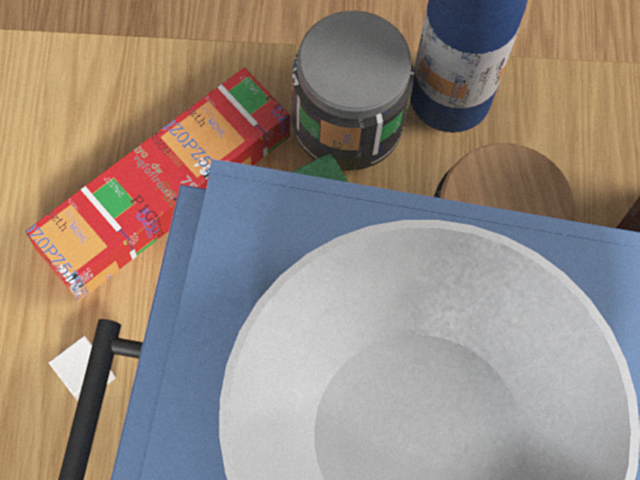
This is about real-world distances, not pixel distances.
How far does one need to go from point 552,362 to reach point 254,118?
0.425 metres

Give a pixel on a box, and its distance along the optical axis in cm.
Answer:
[153,181], 79.4 cm

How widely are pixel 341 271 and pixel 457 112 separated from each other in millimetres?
418

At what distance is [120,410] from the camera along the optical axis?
778 millimetres

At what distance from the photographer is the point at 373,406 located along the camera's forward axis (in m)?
0.433

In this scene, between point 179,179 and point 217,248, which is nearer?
point 217,248

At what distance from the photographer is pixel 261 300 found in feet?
1.341

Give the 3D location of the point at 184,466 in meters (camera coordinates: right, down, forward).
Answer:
(-0.049, 0.081, 0.428)

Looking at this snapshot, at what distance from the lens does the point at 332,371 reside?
0.436m

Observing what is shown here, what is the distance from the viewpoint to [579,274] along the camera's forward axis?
457 mm

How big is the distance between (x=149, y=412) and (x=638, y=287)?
19.1cm

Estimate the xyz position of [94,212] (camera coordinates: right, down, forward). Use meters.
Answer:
(-0.149, -0.018, 0.785)

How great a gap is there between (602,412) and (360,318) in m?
0.092

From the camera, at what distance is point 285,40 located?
5.548 feet

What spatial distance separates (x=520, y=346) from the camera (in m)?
0.433

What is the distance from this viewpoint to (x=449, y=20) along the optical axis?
2.372 feet

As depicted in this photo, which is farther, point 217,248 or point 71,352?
point 71,352

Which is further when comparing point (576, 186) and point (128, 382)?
point (576, 186)
